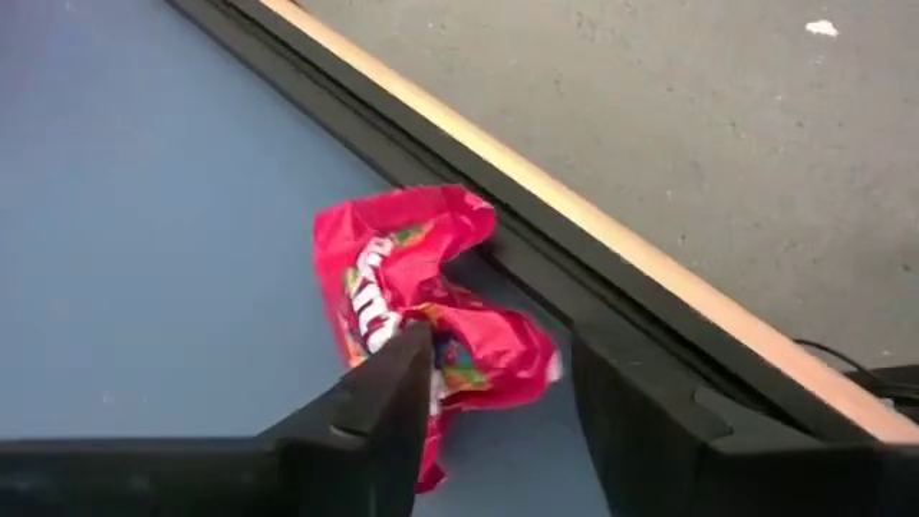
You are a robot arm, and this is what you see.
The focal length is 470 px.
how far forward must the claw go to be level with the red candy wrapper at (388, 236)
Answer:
0.012 meters more.
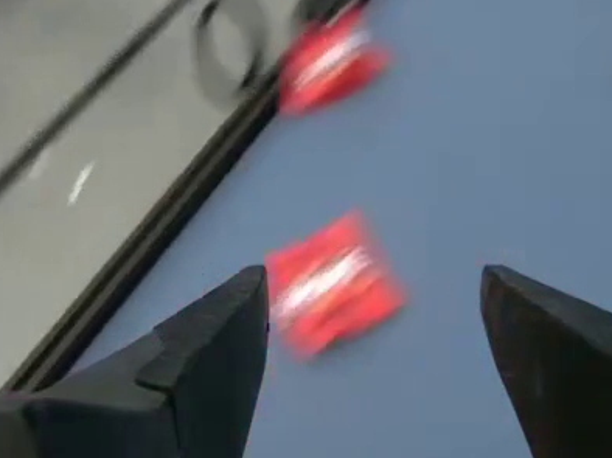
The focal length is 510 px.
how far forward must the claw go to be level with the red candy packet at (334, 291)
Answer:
0.189 meters more.
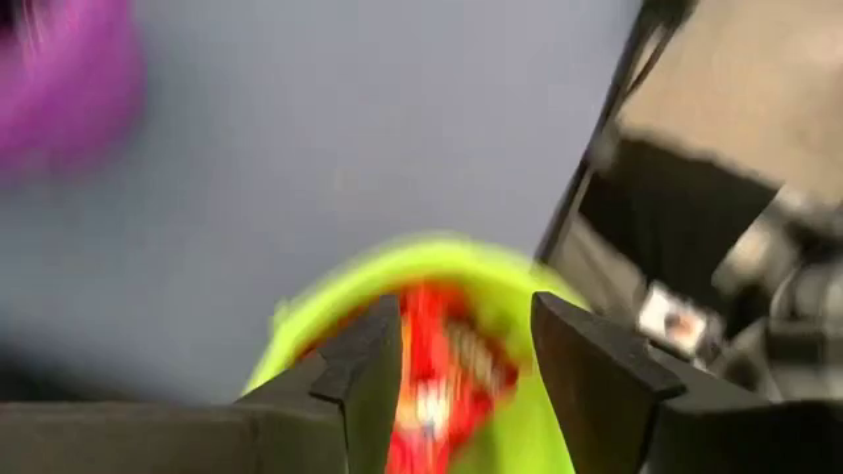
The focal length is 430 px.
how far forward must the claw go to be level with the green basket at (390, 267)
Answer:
0.041 meters more.
